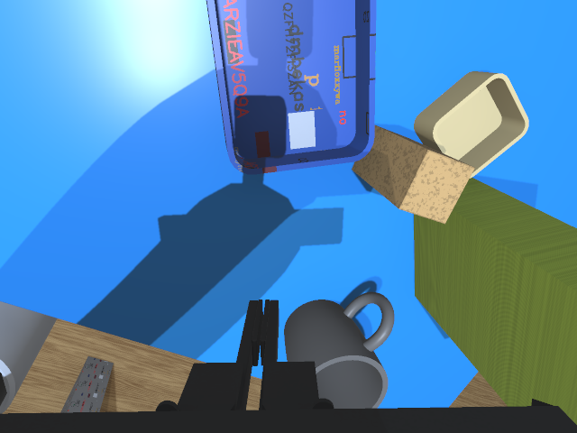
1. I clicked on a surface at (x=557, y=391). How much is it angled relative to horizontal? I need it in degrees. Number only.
90
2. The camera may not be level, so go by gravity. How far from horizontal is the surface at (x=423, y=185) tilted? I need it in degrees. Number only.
0
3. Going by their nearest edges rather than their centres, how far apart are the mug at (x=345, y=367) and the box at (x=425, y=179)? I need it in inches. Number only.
3
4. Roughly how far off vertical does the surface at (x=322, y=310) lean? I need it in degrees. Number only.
6
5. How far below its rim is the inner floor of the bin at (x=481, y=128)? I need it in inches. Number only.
1
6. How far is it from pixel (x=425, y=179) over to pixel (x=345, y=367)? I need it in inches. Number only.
8
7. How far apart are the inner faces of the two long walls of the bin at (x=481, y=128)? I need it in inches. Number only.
2
